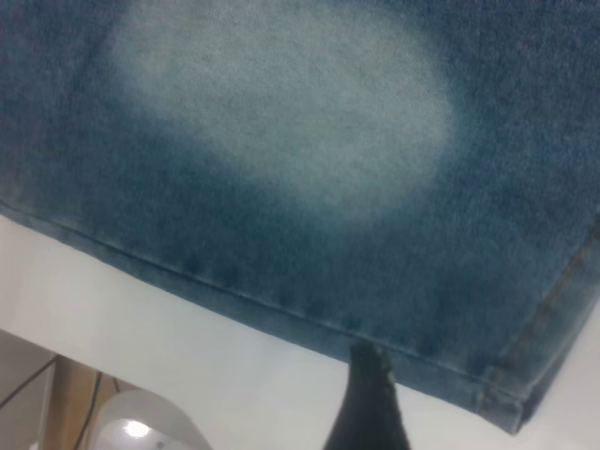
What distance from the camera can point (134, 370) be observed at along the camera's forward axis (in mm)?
310

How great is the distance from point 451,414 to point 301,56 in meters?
0.178

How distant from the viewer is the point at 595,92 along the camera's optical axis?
0.230 m

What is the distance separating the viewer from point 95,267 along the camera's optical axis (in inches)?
12.36

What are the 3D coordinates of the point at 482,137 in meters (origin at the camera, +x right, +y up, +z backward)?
(0.080, 0.040, -0.245)

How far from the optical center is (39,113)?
31.3 centimetres

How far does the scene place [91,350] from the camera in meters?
0.318

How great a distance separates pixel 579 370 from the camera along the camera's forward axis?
241 millimetres

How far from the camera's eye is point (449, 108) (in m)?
0.249

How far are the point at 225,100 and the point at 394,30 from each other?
0.283ft

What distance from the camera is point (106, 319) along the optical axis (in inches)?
12.35

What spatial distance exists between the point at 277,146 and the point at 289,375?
11.3cm

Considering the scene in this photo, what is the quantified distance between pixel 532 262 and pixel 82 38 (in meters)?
0.247

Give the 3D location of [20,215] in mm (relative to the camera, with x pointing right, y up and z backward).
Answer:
(-155, 9, -325)

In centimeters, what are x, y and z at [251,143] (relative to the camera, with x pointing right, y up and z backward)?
(-2.1, 4.2, -27.9)

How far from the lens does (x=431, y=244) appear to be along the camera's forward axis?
0.835 feet

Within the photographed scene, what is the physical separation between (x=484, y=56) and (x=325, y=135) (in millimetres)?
75
